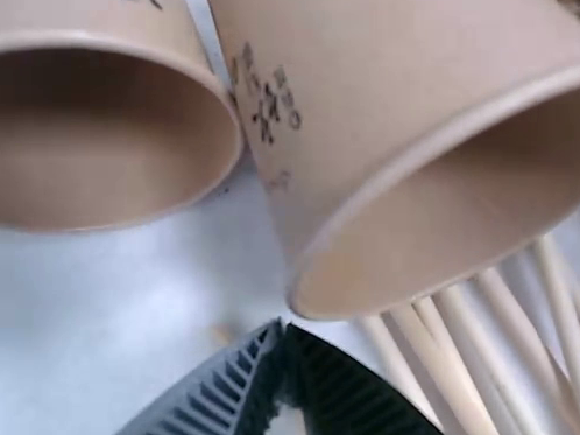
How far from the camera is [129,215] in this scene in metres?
0.149

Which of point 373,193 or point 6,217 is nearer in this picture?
point 373,193

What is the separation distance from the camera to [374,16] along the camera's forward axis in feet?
0.256

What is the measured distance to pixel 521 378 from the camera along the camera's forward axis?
0.126m

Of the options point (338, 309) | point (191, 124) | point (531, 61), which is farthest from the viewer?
point (191, 124)

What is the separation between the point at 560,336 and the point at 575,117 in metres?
0.056

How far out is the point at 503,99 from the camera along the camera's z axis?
0.211 feet

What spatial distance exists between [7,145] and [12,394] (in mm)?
69

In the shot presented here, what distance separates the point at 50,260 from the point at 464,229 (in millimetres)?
116

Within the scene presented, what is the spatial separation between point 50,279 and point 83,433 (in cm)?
4.4

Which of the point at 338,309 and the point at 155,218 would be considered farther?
the point at 155,218

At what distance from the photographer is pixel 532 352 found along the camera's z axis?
126 mm

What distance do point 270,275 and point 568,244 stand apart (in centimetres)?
7.7

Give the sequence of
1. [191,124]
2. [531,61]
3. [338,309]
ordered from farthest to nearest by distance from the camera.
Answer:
[191,124]
[338,309]
[531,61]

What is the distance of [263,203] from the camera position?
148 mm

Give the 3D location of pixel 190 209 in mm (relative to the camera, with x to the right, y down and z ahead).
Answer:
(-28, -2, 151)

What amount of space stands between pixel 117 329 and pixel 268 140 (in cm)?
8.4

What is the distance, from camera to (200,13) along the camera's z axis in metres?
0.164

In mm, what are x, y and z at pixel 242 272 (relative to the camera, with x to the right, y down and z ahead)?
(-13, 15, 144)

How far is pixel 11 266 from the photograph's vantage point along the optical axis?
0.518 feet

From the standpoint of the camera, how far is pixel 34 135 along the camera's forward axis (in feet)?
0.481

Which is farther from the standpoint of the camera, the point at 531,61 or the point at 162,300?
the point at 162,300

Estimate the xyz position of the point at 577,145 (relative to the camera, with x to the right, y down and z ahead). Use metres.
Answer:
(0.057, -0.014, 0.103)
